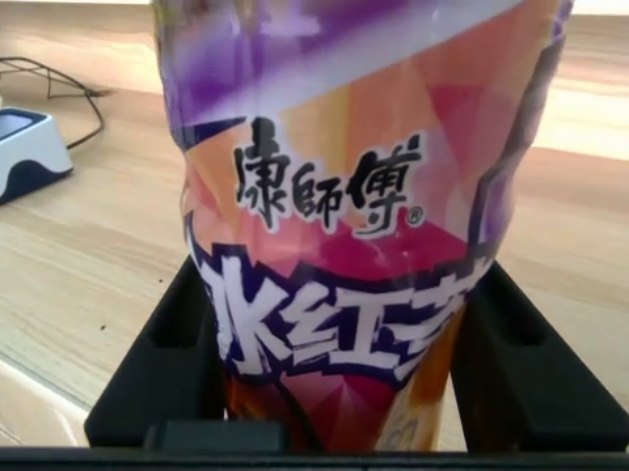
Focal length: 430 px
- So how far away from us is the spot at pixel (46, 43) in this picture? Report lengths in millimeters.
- 788 millimeters
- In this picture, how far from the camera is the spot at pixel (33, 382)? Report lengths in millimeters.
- 251 millimeters
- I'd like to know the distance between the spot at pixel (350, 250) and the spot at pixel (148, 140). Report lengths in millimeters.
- 574 millimeters
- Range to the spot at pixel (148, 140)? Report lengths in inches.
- 22.6 inches
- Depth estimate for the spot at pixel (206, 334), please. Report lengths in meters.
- 0.083 meters
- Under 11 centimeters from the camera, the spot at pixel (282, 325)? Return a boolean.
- true
